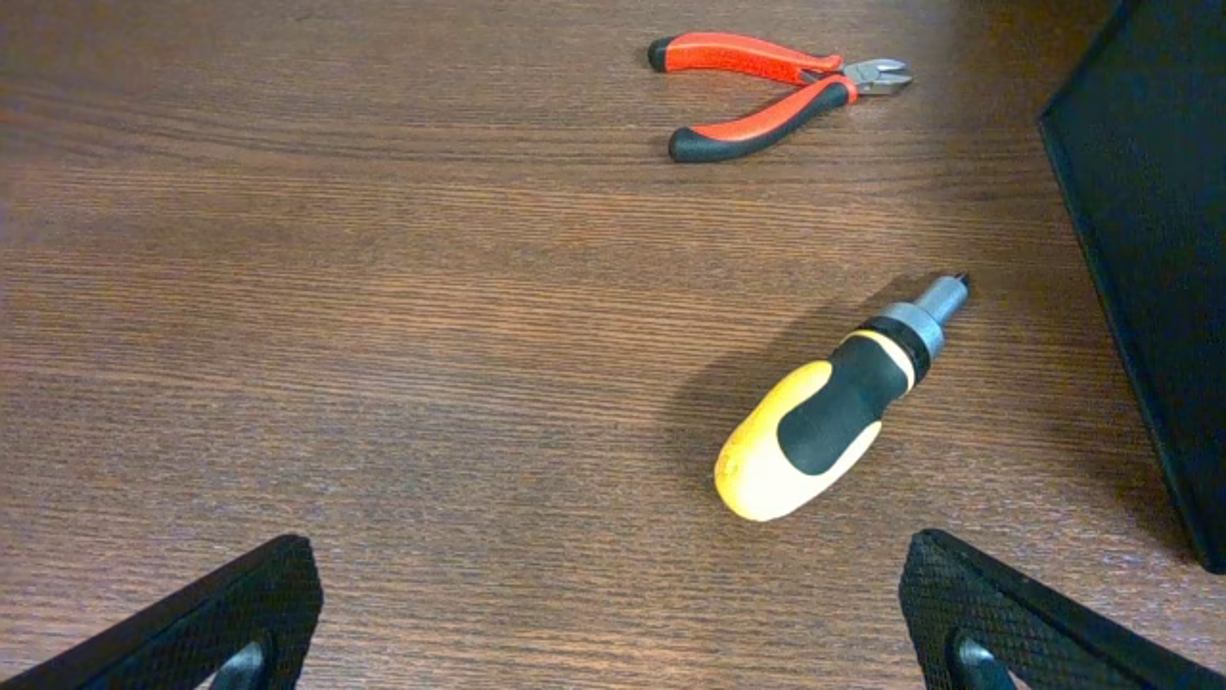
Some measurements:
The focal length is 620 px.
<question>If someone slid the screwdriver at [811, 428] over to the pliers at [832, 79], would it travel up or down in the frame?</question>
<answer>Up</answer>
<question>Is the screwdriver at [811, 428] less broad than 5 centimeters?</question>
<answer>Yes</answer>
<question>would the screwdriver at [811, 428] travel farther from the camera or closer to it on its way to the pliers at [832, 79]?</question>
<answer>Farther</answer>
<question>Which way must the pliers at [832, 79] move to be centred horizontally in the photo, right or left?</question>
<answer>Left</answer>
